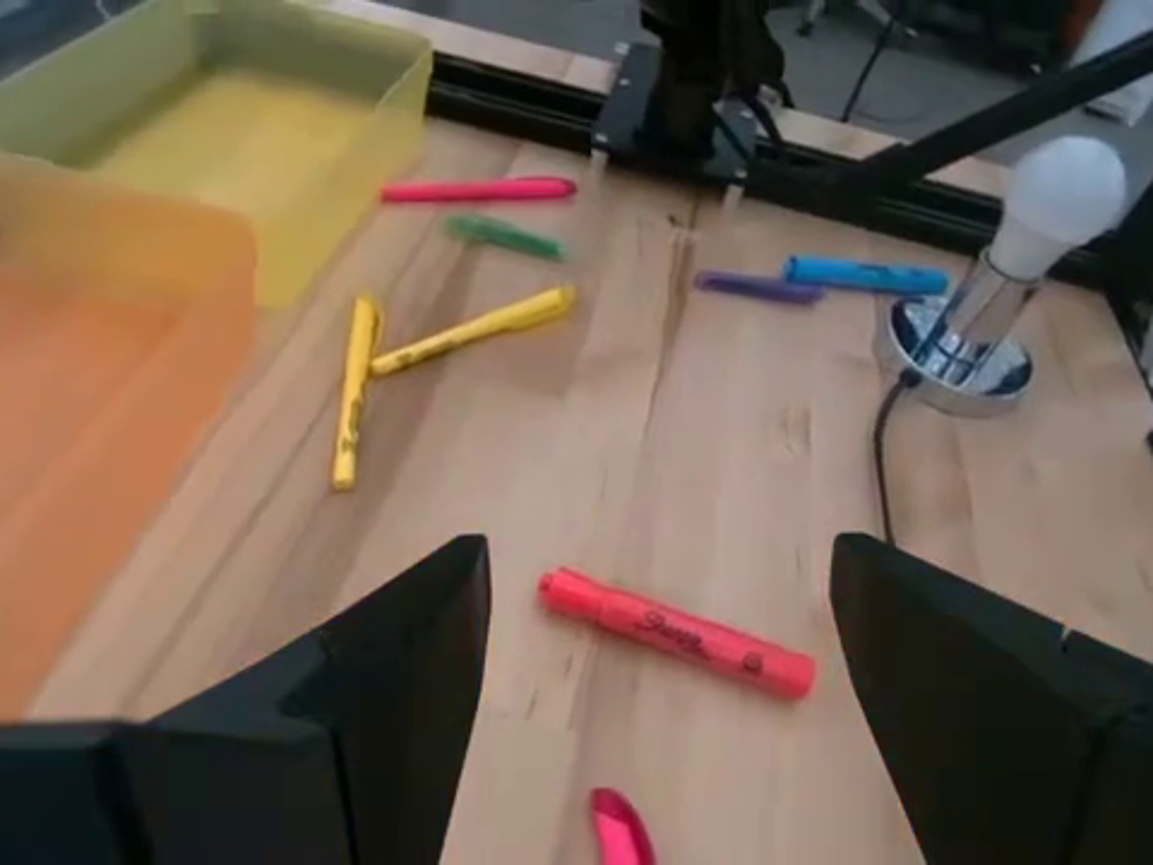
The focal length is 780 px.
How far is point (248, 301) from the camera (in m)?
0.417
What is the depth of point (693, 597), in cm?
35.7
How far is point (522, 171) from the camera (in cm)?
57.9
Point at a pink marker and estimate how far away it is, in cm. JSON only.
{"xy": [520, 188], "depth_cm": 55.3}
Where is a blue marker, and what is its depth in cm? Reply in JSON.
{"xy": [909, 279], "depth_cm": 55.3}
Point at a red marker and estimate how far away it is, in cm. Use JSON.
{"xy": [635, 616], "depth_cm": 33.0}
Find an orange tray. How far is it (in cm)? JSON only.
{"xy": [39, 296], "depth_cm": 40.9}
